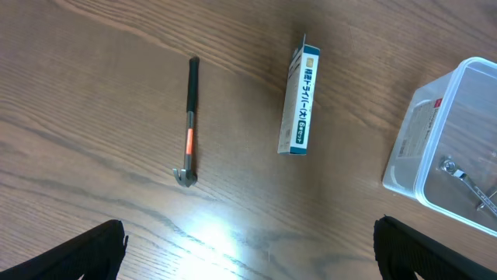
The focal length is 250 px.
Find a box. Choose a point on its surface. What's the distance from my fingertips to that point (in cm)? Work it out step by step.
Where the fingertips would meet: pixel (247, 229), depth ≈ 9.5 cm
Box: pixel (303, 69), depth ≈ 30.5 cm
Forward = object depth − fingertip depth = 30.5 − 9.5 = 21.0 cm
Right of the fingertips ≈ 6.5 cm
Down from the fingertips ≈ -11.9 cm
Distance = √(forward² + right² + down²) = √(21.0² + 6.5² + (-11.9)²) = 25.0 cm
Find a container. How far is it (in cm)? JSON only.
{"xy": [463, 112], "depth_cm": 38.8}
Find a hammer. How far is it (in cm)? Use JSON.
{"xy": [185, 178], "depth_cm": 32.5}
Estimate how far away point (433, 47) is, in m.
0.395
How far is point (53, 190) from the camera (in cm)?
36.0
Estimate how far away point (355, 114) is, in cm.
38.2
